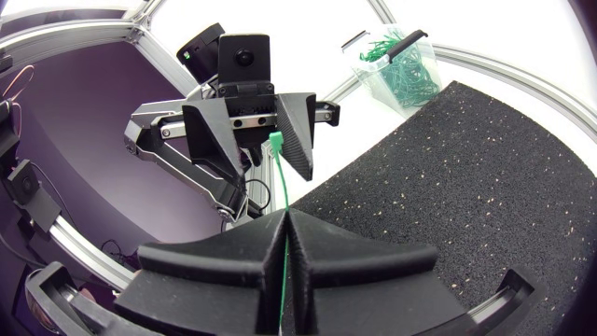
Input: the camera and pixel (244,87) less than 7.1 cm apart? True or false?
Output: False.
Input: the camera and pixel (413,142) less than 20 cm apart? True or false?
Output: False.
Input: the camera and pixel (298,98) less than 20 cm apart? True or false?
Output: True.
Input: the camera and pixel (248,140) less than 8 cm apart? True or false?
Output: False.
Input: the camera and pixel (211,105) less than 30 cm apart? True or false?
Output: True.
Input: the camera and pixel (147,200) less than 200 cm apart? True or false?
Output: True.
